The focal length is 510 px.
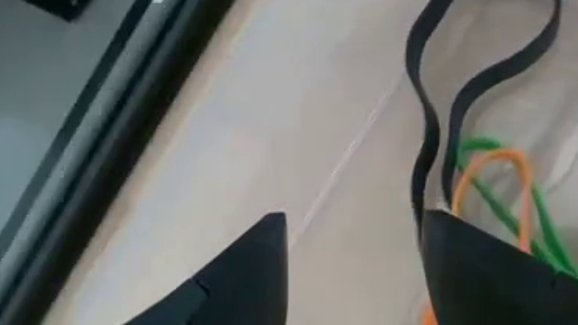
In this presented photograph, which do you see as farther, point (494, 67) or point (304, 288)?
point (304, 288)

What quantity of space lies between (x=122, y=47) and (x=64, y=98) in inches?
10.67

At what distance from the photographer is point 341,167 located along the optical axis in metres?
0.21

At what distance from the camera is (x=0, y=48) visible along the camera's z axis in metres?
1.90

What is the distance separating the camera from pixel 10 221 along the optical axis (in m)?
1.66

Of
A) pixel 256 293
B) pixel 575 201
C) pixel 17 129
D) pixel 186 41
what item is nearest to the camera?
pixel 256 293

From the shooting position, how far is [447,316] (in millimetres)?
91

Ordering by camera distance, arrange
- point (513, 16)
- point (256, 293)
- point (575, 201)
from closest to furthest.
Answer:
point (256, 293), point (575, 201), point (513, 16)

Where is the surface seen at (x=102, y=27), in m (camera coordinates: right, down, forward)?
(-0.614, -0.447, 1.656)

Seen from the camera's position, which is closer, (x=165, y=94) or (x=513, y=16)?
(x=513, y=16)

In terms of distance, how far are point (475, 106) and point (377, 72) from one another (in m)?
0.04

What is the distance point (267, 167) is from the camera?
0.23 metres

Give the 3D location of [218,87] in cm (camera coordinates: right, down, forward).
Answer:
(-3.4, -3.7, 24.9)

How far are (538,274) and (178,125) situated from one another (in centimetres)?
20.9

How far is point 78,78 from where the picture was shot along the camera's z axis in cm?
165.4

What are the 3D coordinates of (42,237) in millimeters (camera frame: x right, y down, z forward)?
(-127, 38, 265)

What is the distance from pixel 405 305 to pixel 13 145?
184.1 cm

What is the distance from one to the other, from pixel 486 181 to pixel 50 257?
0.22m

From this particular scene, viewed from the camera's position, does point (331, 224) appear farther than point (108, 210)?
No

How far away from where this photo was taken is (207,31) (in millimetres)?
254

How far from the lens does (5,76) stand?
1846mm

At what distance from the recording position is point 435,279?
0.10m
